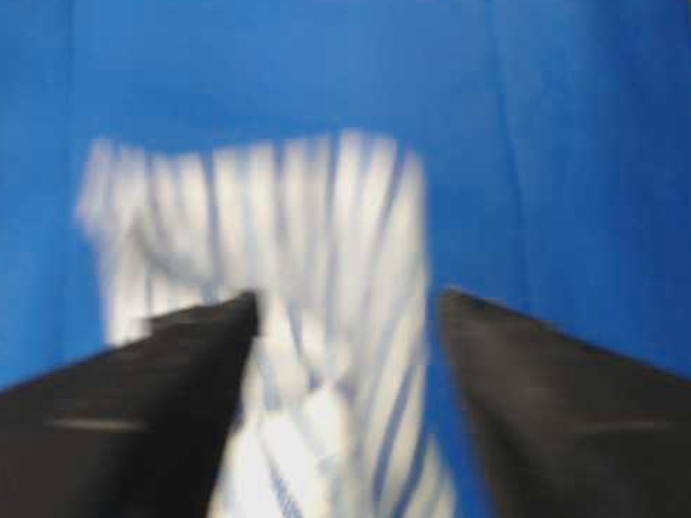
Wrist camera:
Query: What depth does the camera see the point at (442, 225) at?
Result: 0.547 m.
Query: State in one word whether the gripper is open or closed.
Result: Open
Query: depth from camera for the spot at (322, 268)
Result: 0.523 m.
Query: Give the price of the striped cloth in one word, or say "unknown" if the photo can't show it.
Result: Unknown
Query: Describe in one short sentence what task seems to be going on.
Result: The gripper seems to be reaching for a striped cloth, perhaps to pick it up or fold it.
Query: Could you tell me how far apart the point at (482, 44) and the point at (163, 136) really are?
Result: 0.206 m.
